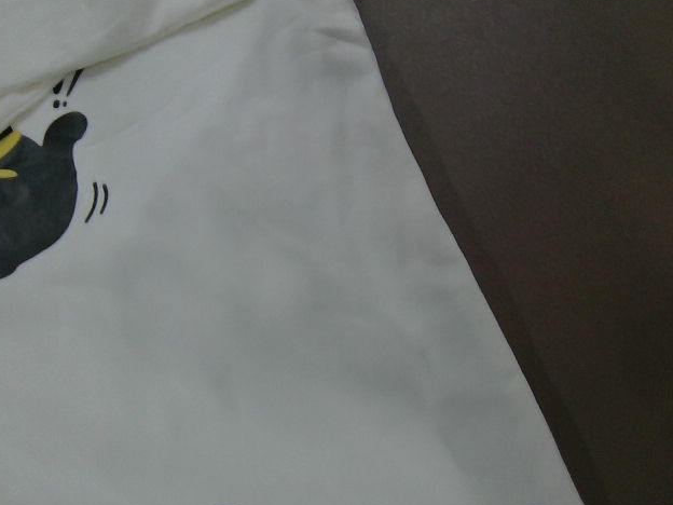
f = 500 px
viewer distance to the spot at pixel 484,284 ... 0.19 metres
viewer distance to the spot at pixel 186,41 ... 0.25 metres
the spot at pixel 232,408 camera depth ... 0.22 metres
